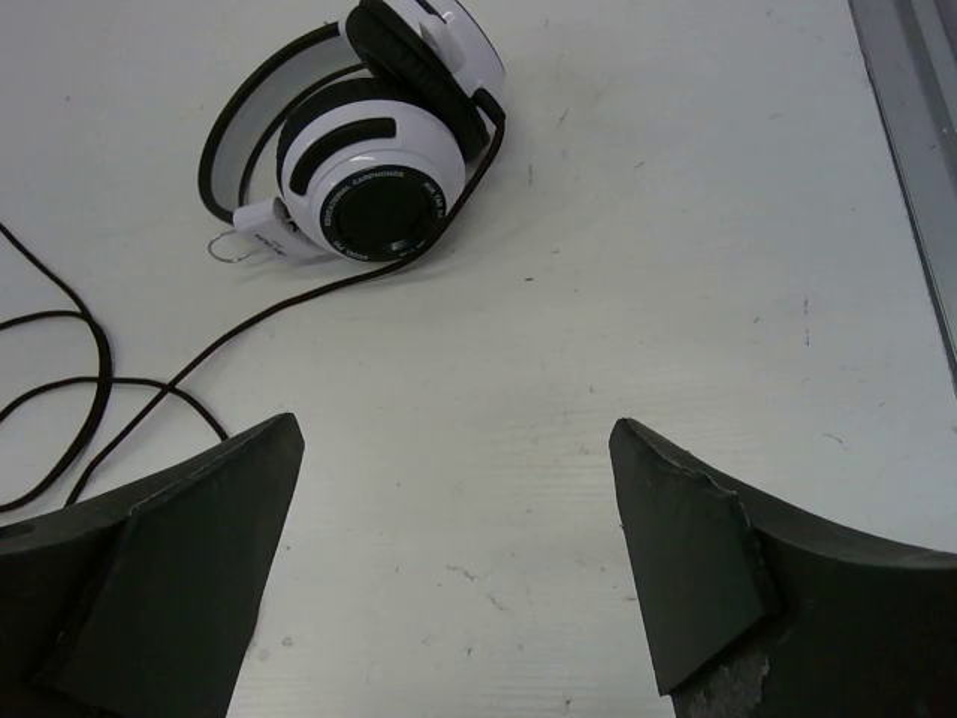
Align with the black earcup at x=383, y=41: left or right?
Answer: Left
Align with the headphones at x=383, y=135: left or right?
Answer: Left
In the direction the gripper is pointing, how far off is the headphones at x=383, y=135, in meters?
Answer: 0.179 m
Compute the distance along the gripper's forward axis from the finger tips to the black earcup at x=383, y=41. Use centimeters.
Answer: 21.4 cm
